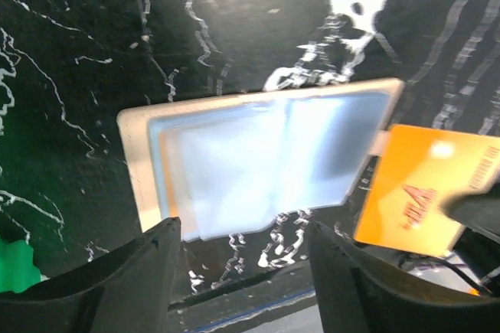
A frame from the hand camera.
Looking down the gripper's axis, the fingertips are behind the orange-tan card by 29 mm.
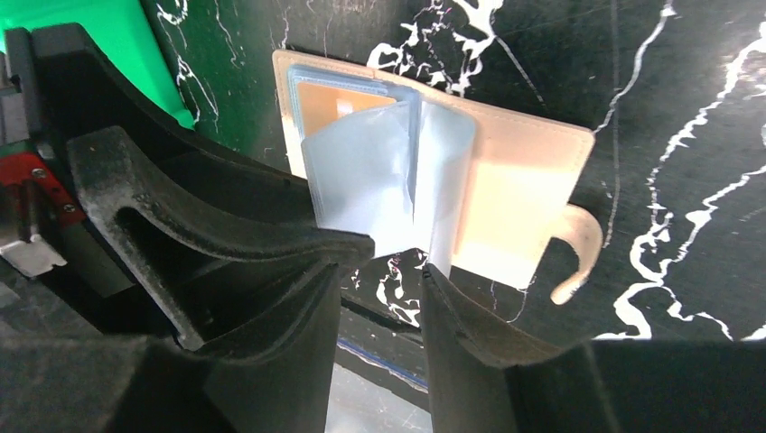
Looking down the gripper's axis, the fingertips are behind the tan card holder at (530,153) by 49 mm.
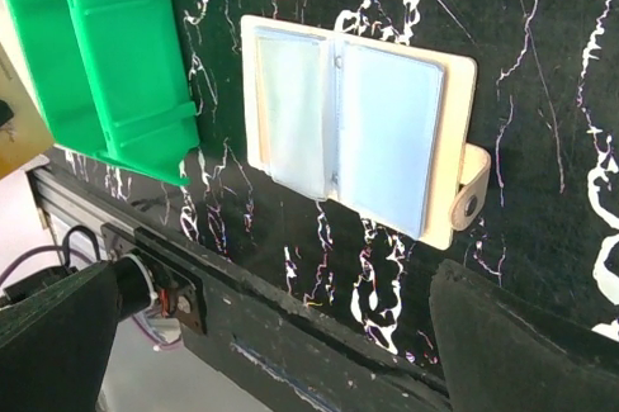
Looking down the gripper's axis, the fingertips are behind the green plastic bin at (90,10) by 237 mm.
